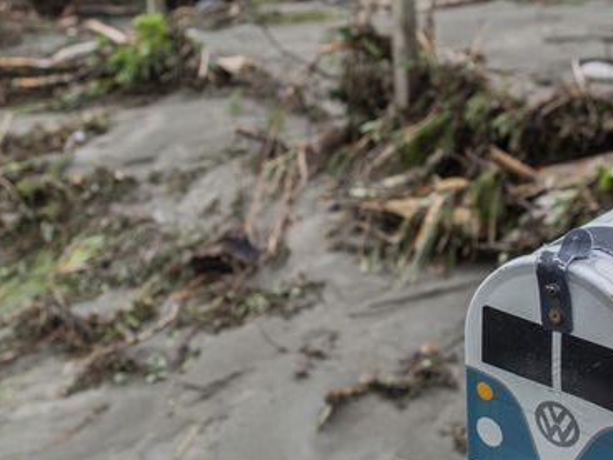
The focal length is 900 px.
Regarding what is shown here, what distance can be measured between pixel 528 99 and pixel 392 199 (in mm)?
978

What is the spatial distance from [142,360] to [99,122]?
306 cm

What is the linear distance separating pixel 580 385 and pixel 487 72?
4559 millimetres

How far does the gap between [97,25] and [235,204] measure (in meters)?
4.75

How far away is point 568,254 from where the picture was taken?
1.20 metres

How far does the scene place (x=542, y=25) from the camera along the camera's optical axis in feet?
24.5

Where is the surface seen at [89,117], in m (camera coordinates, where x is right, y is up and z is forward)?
(-1.70, 0.88, 6.99)

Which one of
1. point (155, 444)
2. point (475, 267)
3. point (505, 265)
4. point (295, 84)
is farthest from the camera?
point (295, 84)

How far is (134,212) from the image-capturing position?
5.52 meters

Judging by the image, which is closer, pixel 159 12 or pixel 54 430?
pixel 54 430

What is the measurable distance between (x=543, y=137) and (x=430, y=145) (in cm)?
64

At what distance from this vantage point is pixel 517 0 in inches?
351

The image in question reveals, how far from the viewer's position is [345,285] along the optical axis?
4521 mm

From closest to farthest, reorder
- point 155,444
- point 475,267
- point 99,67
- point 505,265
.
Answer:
point 505,265 → point 155,444 → point 475,267 → point 99,67

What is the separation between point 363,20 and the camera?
18.2 ft

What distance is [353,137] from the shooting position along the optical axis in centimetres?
554

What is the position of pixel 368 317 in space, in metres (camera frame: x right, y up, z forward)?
(0.29, -0.41, 4.25)

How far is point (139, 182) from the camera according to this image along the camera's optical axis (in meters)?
5.84

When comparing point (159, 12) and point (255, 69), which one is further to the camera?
point (159, 12)

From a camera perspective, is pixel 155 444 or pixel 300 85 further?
pixel 300 85

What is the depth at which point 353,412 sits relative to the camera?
3.71 m

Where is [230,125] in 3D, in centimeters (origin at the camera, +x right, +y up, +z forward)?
(-54, 75, 639)

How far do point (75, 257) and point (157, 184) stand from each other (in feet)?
2.87
